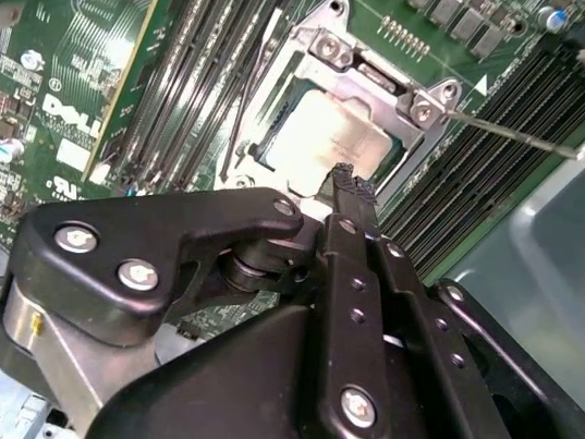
(1) Distance of the spot at x=580, y=350 from the lens in meters? Reply in plain English.
Solution: 0.140 meters from the camera.
(2) What depth does the camera see the spot at x=507, y=119 at in meters? Reply in plain English.
Solution: Approximately 0.177 meters.
(3) Give me the depth of the spot at x=568, y=51. (Unit: meters) Reply in plain English.
Solution: It's about 0.152 meters away.
(4) Checking: how far is the spot at x=185, y=214 from my camera right now in meters? Reply in plain English.
Solution: Approximately 0.092 meters.
(5) Estimate the distance from the camera to the spot at x=240, y=147. (Unit: meters) Reply in plain English.
Solution: Looks like 0.189 meters.
(6) If I drew a straight line from the spot at x=568, y=51 to the spot at x=240, y=147, how long would it be in meters? Reply in plain English.
Solution: They're about 0.131 meters apart.
(7) Along the viewing direction, how far away is the spot at x=404, y=16 in meters? Reply in plain English.
Solution: Close to 0.161 meters.
(8) what depth is the spot at x=440, y=65 at
(Unit: meters) Reply in plain English.
Solution: It's roughly 0.169 meters from the lens.
